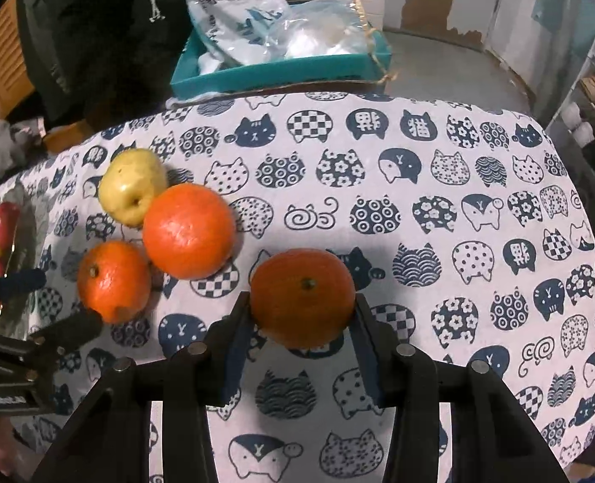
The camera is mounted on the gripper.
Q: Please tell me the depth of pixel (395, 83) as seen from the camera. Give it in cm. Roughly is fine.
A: 83 centimeters
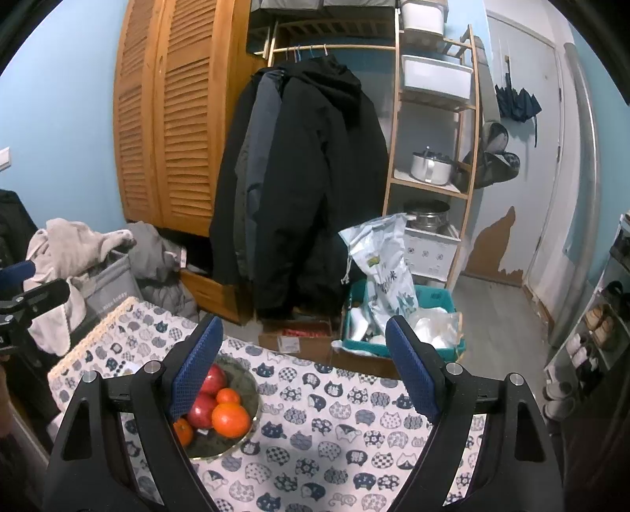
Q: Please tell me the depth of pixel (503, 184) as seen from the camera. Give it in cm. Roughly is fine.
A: 114 centimeters
